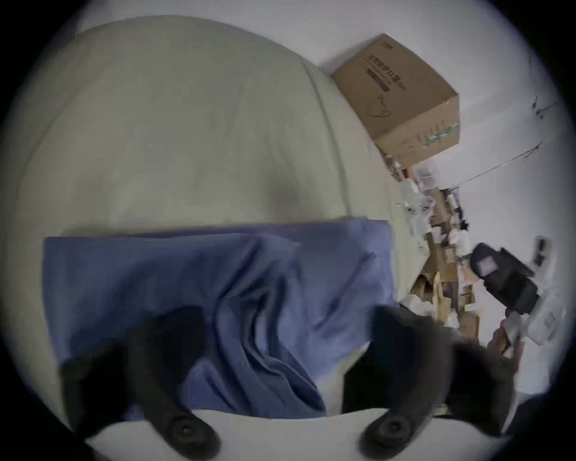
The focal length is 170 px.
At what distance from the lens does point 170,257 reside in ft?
0.38

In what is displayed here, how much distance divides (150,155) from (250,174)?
10.4 cm

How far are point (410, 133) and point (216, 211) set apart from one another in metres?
0.92

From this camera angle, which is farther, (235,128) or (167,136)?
(235,128)

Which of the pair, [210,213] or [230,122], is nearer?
[210,213]

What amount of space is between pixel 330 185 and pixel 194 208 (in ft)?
0.71

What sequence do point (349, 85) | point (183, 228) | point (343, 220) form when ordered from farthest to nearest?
1. point (349, 85)
2. point (343, 220)
3. point (183, 228)

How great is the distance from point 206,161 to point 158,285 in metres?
0.12

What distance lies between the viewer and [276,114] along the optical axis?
0.762 feet

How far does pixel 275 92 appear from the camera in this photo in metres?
0.25

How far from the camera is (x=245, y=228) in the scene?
15.4 cm

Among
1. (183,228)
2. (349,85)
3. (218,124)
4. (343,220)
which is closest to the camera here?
(183,228)

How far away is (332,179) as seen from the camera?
0.28 m

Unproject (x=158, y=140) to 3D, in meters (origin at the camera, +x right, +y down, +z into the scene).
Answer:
(-0.120, -0.084, 0.113)

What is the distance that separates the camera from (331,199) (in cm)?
26.4

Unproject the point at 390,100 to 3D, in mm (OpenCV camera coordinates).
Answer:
(467, -598, 530)

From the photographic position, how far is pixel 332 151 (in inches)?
12.58

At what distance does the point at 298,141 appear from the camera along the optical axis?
9.79 inches

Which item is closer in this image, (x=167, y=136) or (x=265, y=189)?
(x=167, y=136)

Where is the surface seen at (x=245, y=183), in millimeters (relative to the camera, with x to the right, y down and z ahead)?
(-44, -49, 166)

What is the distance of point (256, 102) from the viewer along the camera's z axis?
0.21 m

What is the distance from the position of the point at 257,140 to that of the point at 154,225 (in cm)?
15.4

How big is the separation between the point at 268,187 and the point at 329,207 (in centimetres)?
11.0
